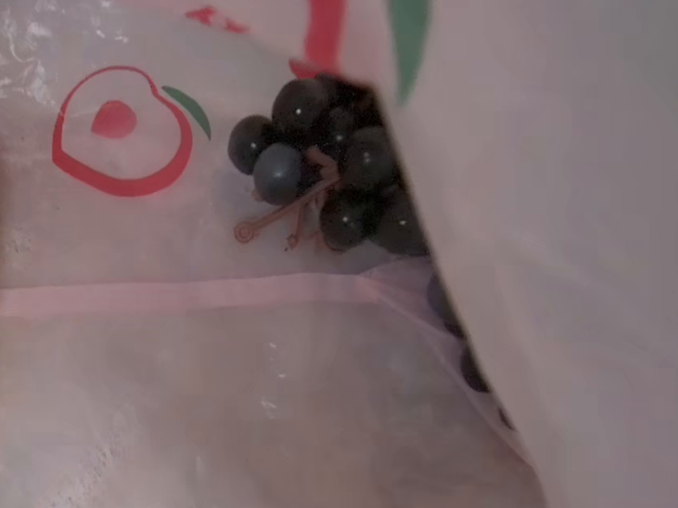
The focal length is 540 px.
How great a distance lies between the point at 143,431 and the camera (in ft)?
0.572

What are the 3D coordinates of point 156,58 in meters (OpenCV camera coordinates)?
(-0.072, -0.072, 0.219)

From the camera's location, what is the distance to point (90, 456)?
0.164 meters

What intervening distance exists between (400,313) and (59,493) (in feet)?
0.464

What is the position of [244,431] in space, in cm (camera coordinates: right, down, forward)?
(-3.2, 5.9, 18.8)

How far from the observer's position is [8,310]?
0.168 meters

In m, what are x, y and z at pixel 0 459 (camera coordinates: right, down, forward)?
(-0.111, 0.063, 0.152)

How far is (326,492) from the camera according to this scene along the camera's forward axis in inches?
7.59

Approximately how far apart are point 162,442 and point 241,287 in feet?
0.203

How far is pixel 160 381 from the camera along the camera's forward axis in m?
0.182

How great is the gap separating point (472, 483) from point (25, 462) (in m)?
0.163

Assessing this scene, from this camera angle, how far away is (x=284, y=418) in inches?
7.69

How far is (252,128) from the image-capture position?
20.4cm

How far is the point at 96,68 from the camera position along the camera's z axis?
0.208m

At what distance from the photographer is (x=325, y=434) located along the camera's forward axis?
0.199m
